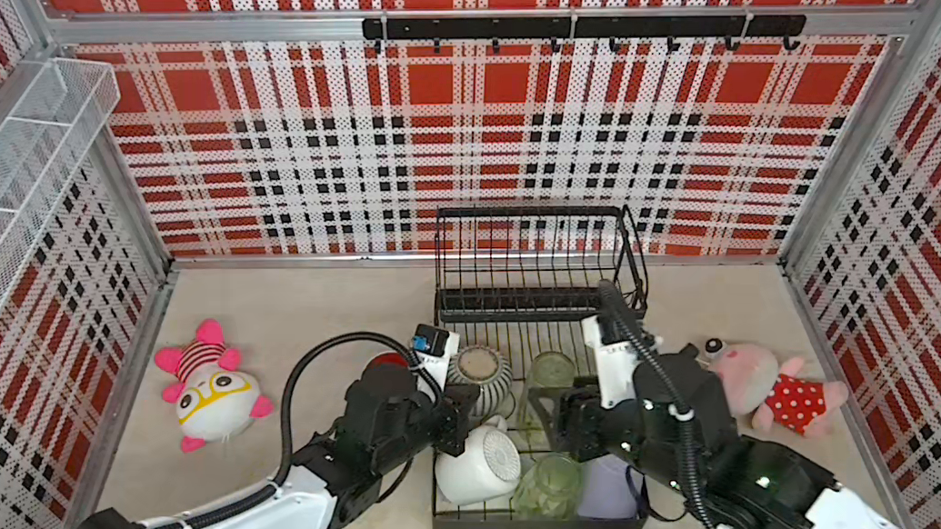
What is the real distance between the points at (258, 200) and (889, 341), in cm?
105.1
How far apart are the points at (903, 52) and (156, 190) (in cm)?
116.9
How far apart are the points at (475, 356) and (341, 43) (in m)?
0.49
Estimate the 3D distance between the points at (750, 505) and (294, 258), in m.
0.99
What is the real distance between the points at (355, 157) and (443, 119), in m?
0.17
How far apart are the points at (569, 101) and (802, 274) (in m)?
0.58
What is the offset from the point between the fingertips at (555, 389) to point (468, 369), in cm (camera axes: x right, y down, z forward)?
-9.0, -0.8, 20.9
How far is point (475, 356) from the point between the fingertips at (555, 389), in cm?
24.1
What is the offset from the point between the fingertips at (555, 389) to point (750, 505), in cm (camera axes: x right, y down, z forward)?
11.1, 6.5, -23.8
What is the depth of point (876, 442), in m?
1.04
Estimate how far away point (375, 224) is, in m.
1.24
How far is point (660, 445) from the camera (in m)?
0.56
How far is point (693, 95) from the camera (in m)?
1.03
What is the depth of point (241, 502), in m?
0.55
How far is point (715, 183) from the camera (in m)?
1.16
